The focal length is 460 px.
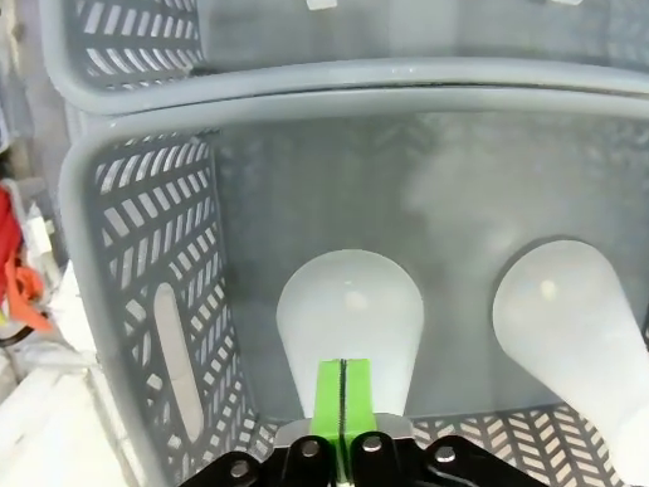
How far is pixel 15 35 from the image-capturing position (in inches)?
40.88

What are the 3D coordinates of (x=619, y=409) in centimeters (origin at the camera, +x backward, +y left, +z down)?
(-15.0, -12.1, 6.5)

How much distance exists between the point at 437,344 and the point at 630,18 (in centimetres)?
23.6

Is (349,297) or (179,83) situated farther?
(349,297)

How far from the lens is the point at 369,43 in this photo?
0.720 ft

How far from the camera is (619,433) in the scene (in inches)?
5.56

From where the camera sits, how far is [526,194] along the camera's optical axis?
0.790 feet

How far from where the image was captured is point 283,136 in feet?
0.780

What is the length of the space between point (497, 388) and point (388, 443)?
215 millimetres

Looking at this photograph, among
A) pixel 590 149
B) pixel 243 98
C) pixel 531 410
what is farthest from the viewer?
pixel 531 410

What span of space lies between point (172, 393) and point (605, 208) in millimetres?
258

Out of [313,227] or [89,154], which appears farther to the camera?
[313,227]

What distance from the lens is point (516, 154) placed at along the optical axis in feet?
0.767

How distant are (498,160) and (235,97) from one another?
0.169 m

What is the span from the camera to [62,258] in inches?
47.21

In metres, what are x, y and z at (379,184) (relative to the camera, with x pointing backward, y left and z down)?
(-0.244, -0.030, -0.032)

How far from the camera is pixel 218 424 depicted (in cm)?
23.5

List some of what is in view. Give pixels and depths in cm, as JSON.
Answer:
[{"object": "flask", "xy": [349, 307], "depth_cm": 23.8}, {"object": "grey basket", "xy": [118, 271], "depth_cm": 15.1}]
